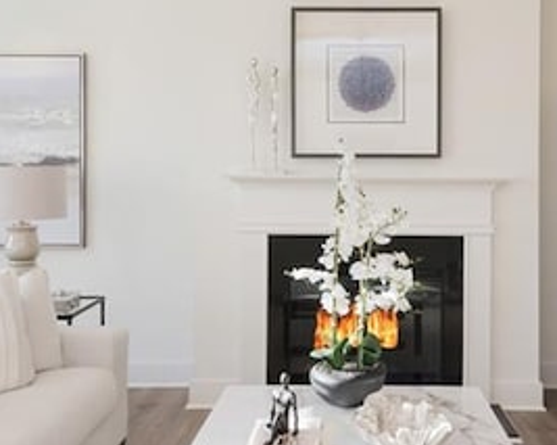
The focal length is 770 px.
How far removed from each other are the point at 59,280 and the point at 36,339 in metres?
1.56

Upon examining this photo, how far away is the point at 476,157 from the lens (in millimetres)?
3996

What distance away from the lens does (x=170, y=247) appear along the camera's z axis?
4581 millimetres

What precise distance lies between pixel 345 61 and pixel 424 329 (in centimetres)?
147

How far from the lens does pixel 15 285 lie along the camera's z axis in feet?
10.1

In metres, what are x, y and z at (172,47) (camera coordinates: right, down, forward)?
(-0.60, -1.02, 4.51)

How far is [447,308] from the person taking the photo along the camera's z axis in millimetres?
4014

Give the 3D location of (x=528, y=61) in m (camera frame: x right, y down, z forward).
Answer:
(1.31, -0.84, 3.90)

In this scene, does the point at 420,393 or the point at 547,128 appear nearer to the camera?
the point at 420,393

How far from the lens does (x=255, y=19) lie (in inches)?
160

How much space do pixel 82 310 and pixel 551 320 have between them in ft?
8.44

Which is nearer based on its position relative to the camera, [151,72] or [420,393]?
[420,393]

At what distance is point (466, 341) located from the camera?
13.1 ft

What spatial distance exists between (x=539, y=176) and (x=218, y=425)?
2458 mm

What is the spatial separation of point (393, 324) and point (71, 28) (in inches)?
116

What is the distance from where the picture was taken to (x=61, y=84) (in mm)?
4559

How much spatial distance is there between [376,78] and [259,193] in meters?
0.86

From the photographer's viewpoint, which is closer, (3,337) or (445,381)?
(3,337)

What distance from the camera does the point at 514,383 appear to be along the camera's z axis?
400 centimetres

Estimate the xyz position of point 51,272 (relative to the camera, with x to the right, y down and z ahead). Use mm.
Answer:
(-1287, 278, 4649)

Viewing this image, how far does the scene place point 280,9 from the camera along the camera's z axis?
4054mm
